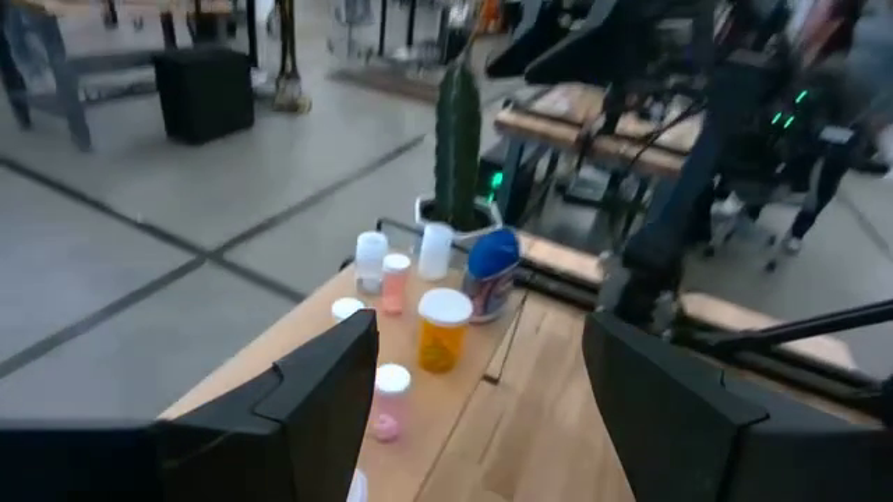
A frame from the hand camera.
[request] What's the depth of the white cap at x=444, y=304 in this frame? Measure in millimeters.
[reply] 397
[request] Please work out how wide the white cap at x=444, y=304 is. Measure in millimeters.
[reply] 46
